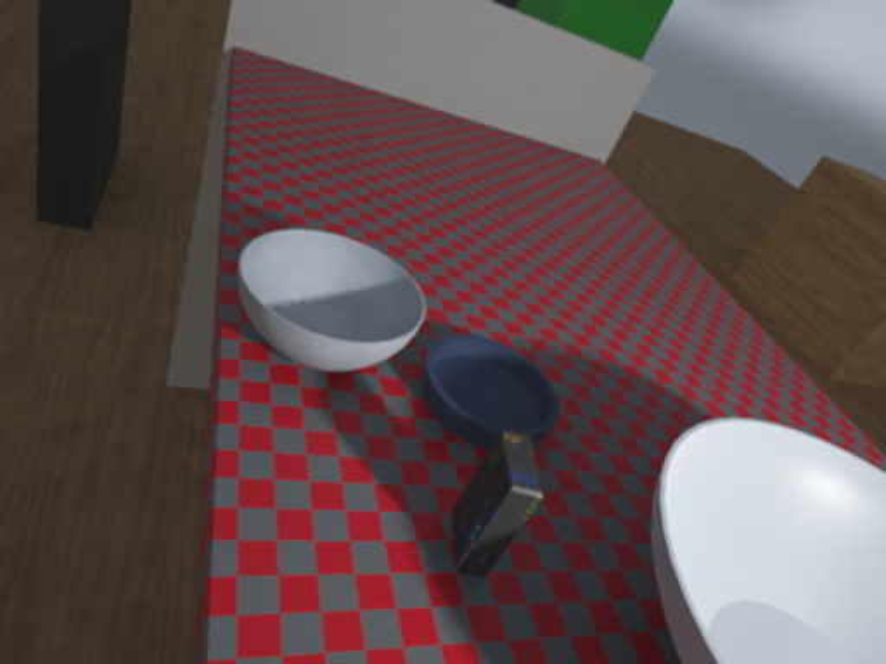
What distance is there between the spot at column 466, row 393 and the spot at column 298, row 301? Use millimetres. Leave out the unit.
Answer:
128
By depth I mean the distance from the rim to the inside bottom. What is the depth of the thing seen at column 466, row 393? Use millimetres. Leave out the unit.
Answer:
14
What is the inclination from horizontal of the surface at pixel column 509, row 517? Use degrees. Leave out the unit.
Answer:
90
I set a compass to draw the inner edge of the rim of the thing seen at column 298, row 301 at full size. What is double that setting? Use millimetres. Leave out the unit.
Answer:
112
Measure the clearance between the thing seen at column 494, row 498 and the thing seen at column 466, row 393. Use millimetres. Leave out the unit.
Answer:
50
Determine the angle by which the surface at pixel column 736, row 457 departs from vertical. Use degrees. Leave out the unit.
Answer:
33
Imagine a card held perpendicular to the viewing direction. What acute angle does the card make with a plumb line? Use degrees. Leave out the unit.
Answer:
33
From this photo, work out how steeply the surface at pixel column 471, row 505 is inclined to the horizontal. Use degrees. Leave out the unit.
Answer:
90
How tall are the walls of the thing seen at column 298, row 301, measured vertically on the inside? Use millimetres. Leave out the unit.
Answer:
43
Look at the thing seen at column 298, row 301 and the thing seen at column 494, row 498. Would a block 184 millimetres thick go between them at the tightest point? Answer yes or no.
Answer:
no
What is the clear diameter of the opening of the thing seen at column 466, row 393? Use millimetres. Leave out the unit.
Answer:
86
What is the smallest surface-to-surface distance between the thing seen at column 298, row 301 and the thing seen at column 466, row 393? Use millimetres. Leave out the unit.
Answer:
21
